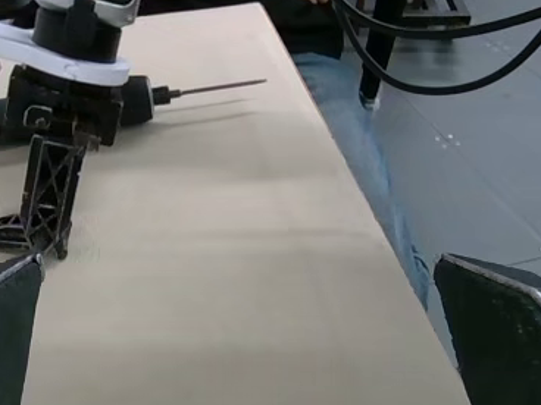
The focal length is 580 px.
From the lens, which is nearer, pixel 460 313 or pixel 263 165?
pixel 460 313

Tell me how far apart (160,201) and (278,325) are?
0.421 feet

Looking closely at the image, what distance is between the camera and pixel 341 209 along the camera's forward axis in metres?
0.39

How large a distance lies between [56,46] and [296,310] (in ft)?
0.66

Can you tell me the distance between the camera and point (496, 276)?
0.09m

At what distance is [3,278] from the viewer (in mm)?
80

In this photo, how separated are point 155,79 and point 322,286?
26.6cm

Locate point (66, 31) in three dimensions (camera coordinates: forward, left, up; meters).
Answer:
(0.315, 0.113, 0.096)

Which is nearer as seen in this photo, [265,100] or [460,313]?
[460,313]

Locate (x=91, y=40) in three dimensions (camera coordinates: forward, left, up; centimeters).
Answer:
(31.9, 10.0, 9.1)

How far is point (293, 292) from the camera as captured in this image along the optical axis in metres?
0.34

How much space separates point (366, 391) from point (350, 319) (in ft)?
0.15

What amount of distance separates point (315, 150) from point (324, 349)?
0.18m

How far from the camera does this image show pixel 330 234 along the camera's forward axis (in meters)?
0.38

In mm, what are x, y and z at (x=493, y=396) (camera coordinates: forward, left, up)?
(86, -32, -28)

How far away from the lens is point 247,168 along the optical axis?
424 mm

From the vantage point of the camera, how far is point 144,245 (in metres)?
0.36

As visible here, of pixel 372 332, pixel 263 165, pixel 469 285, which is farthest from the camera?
pixel 263 165

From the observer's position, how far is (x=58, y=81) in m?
0.33

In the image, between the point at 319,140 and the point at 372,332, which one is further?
the point at 319,140

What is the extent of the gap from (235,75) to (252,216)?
0.18 meters

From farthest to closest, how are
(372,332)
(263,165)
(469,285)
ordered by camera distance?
(263,165)
(372,332)
(469,285)

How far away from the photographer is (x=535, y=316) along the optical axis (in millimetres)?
78
